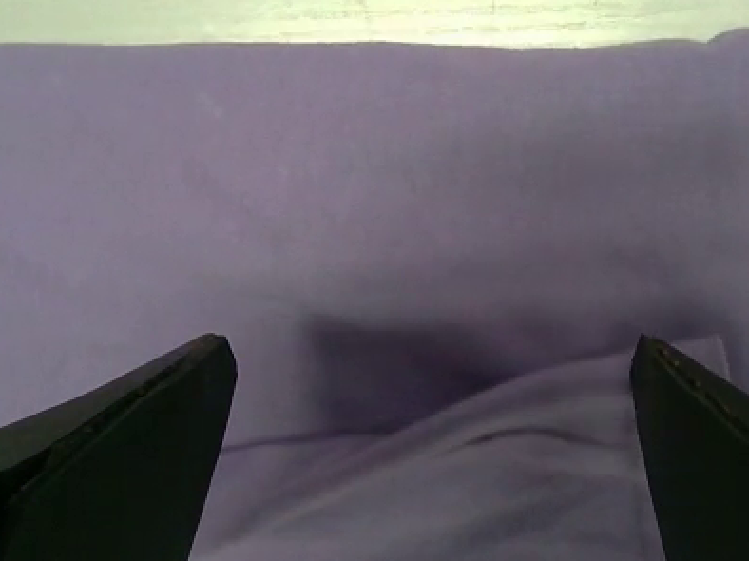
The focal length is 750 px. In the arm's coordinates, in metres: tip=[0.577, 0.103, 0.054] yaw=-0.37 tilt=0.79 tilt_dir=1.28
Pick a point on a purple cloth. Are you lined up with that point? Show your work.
Purple cloth: at (413, 229)
Going straight down, the gripper lands at: (448, 327)
Error right in the picture ≈ -0.009 m
Error up in the picture ≈ 0.024 m
Picture right, in the arm's axes = (cos(yaw), sin(yaw)) = (cos(-0.37), sin(-0.37)) = (0.932, -0.362)
Picture up, in the arm's axes = (-sin(yaw), cos(yaw)) = (0.362, 0.932)
Move = error right × picture right + error up × picture up = -0.009 × (0.932, -0.362) + 0.024 × (0.362, 0.932) = (0.000, 0.026) m
Target = tip + move = (0.577, 0.103) + (0.000, 0.026) = (0.577, 0.129) m
Length of the move = √(0.000² + 0.026²) = 0.026 m
Lined up (within 0.02 m)? 0.026 ≥ 0.02, so no
